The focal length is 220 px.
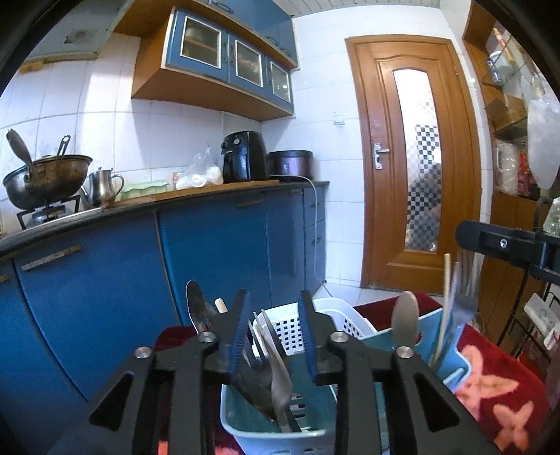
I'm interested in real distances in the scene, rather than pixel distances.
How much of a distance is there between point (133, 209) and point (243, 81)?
0.94 metres

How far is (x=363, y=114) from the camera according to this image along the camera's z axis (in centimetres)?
120.3

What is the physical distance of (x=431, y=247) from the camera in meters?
1.22

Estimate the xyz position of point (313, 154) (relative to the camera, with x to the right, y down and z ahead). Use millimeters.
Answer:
(271, -621, 1471)

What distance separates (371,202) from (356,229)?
0.721ft

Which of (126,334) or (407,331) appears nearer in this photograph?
(407,331)

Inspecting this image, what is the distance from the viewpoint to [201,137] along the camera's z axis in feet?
3.68

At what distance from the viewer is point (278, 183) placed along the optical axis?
2.993 ft

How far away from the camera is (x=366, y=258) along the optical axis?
145.9 cm

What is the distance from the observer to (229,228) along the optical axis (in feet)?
2.29

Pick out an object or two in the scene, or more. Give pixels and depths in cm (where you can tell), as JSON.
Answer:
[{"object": "fork", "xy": [467, 297]}, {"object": "pale stick", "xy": [446, 279], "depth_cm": 14.3}, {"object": "light blue caddy", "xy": [280, 437]}, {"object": "white perforated basket", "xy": [335, 315]}, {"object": "spoon", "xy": [195, 304], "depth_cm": 11.4}]

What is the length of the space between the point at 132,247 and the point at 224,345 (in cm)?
46.1

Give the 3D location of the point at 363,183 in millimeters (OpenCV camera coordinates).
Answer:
(594, -382, 1356)

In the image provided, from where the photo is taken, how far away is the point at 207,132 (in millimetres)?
1151

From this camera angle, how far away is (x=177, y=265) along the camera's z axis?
533mm

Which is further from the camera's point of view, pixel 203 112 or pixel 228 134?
pixel 228 134

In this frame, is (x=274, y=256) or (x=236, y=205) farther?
(x=274, y=256)

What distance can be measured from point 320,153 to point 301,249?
73.2 centimetres
